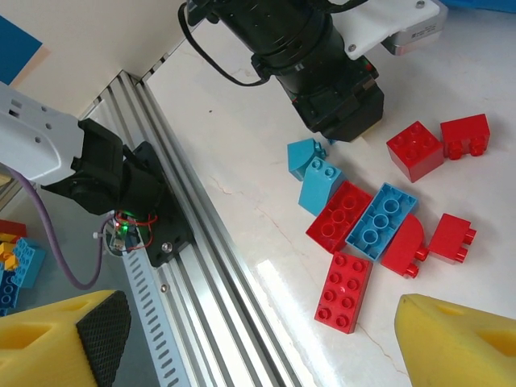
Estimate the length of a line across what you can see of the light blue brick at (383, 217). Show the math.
True span ~ 6.3 cm
Endpoints: (360, 250), (402, 192)
Apparent span = sqrt((402 - 360)**2 + (250 - 192)**2) = 72 px
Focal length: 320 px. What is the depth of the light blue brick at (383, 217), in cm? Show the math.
Distance from the camera = focal length * true span / apparent span = 320 * 6.3 / 72 = 28.0 cm
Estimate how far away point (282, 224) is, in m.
0.344
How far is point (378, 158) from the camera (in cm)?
31.3
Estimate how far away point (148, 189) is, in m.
0.410
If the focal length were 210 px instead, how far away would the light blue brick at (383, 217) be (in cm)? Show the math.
Distance from the camera = focal length * true span / apparent span = 210 * 6.3 / 72 = 18.4 cm
